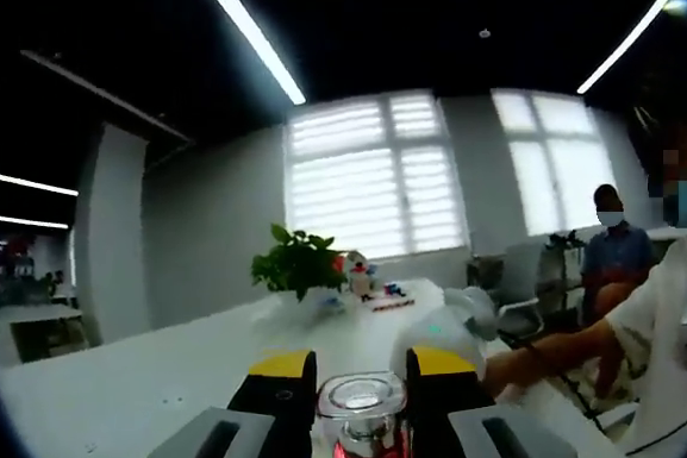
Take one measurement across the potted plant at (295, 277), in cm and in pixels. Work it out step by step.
Actual size ~ 29.2 cm
Opposite edges: (283, 301), (318, 235)
Size in the image = sqrt((318 - 283)**2 + (301 - 235)**2) = 75 px
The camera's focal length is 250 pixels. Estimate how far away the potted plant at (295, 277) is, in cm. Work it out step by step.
Depth = focal length * actual size / size in the image = 250 * 29.2 / 75 = 97.3 cm
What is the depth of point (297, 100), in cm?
220.6
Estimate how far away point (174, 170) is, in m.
2.73
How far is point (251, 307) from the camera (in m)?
1.24
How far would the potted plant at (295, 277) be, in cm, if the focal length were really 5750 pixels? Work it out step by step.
Depth = focal length * actual size / size in the image = 5750 * 29.2 / 75 = 2238.7 cm
